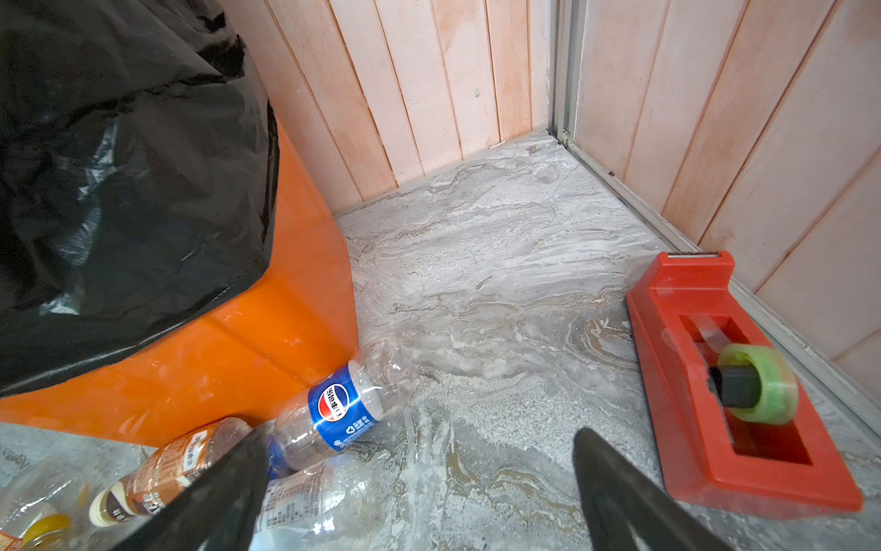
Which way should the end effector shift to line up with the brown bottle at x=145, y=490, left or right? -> Left.
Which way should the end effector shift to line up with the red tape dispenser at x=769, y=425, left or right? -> Right.
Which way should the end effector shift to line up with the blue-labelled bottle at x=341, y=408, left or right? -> Left.
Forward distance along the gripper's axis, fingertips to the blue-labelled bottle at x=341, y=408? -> 11 centimeters.
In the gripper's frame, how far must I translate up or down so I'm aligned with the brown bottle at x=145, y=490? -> Down by 18 centimeters.
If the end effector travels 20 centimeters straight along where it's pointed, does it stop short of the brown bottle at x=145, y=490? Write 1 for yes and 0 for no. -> 0
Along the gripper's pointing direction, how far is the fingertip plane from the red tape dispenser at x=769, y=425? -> 5 centimeters.
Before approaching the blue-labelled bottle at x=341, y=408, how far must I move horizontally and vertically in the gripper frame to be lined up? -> Left by 6 centimeters, down by 12 centimeters.
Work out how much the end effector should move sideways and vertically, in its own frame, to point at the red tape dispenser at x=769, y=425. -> Right by 20 centimeters, down by 6 centimeters.
